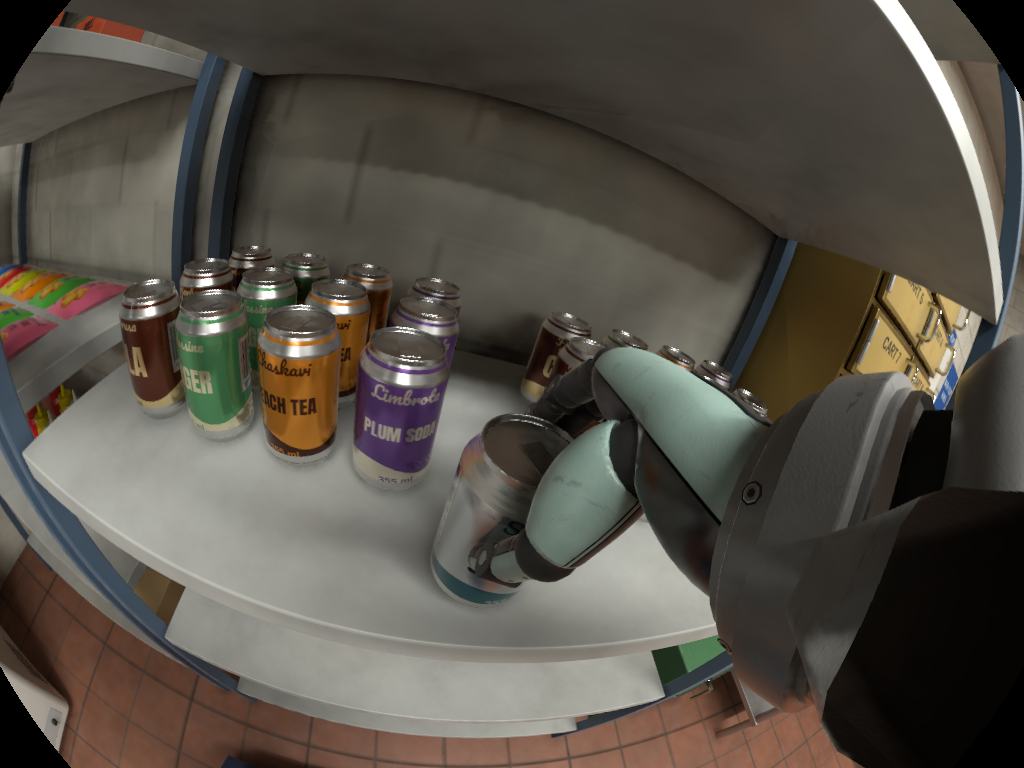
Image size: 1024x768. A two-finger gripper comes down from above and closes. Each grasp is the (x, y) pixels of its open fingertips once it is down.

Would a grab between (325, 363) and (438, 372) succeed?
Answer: No

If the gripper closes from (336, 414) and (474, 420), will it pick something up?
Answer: No

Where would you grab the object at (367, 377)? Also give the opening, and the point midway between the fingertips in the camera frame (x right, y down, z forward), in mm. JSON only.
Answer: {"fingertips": [[344, 373], [459, 391]], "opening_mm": 85, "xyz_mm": [-79, -1, 243]}

